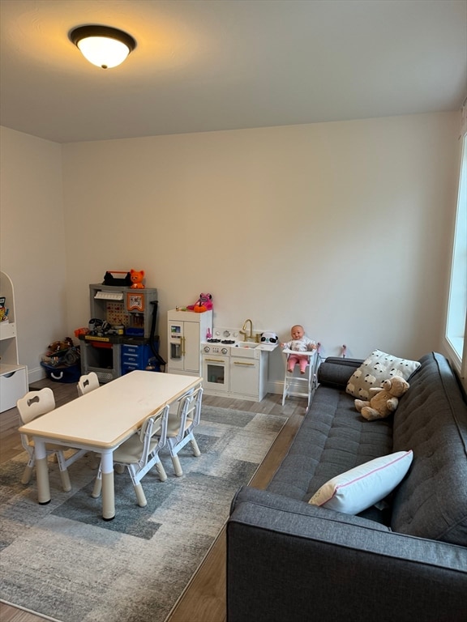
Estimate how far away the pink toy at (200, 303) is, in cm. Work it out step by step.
Opposite edges: (186, 307), (213, 307)
True span ~ 30.1 cm
Span in pixels = 213 - 186 = 27 px
Focal length ~ 430 px
Distance = focal length * true span / span in pixels = 430 * 30.1 / 27 = 479.4 cm
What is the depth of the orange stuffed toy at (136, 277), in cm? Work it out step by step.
Opposite edges: (134, 269), (134, 288)
True span ~ 22.8 cm
Span in pixels = 288 - 269 = 19 px
Distance = focal length * true span / span in pixels = 430 * 22.8 / 19 = 516.0 cm
